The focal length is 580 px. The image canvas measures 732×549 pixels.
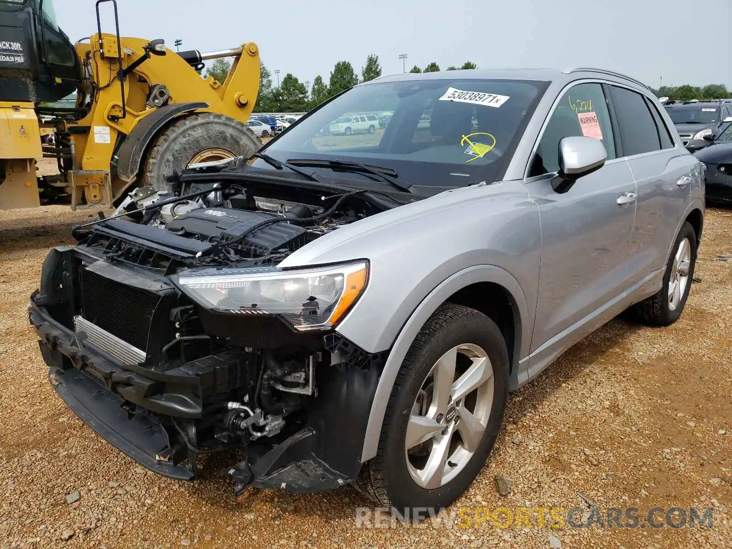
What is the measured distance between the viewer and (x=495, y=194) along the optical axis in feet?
7.93

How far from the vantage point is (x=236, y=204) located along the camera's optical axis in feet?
9.91

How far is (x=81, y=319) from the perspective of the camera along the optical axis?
98.4 inches

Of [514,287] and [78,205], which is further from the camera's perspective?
[78,205]

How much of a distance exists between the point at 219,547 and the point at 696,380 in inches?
118

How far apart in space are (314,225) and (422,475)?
110 centimetres

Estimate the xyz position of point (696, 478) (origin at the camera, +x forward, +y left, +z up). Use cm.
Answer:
(262, -150, -93)

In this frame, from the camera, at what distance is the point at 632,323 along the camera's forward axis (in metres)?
4.55

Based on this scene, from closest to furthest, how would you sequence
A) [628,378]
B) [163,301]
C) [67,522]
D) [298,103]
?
[163,301] < [67,522] < [628,378] < [298,103]

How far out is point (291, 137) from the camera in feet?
11.5

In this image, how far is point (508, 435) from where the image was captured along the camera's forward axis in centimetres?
293

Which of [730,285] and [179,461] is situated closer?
[179,461]

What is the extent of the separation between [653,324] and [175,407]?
386cm

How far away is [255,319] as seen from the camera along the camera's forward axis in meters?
1.80

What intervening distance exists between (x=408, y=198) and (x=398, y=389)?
86cm

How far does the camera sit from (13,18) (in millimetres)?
6125

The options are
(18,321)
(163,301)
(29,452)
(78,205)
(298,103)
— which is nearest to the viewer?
(163,301)

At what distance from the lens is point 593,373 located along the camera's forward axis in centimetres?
368

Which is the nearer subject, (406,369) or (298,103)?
(406,369)

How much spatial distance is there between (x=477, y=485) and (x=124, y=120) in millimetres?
5995

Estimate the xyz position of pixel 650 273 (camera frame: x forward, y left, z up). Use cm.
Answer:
(376, -186, 1)

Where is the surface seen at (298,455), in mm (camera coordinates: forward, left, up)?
(1984, 234, -626)

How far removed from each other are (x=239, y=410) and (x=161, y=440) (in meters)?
0.39
